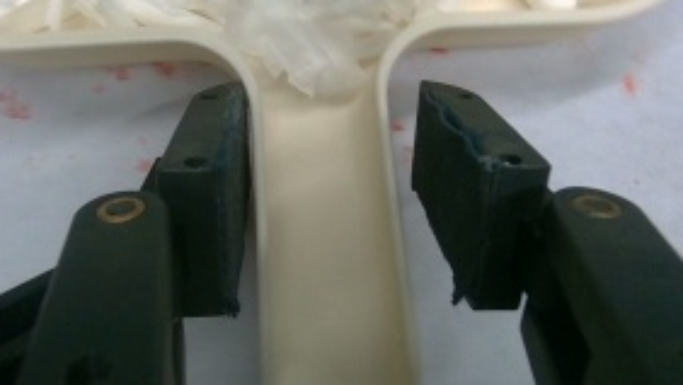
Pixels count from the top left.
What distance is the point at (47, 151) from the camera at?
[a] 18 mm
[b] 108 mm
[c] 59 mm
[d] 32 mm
[b] 108 mm
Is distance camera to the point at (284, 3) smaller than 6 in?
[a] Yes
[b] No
[a] Yes
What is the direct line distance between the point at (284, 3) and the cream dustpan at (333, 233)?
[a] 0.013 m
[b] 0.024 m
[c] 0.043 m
[c] 0.043 m
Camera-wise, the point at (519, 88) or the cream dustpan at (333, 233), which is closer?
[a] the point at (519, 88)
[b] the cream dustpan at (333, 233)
[b] the cream dustpan at (333, 233)
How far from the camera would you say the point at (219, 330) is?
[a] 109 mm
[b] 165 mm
[a] 109 mm
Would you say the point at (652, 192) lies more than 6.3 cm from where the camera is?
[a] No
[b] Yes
[b] Yes
